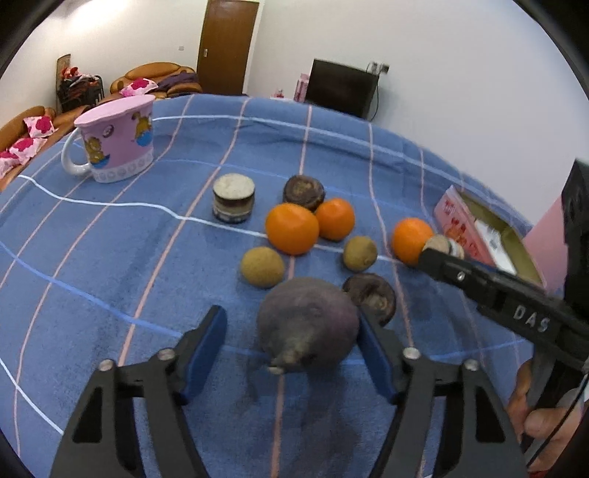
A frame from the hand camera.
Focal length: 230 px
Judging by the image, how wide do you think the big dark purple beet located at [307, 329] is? 46 mm
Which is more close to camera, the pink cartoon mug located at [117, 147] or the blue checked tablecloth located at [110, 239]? The blue checked tablecloth
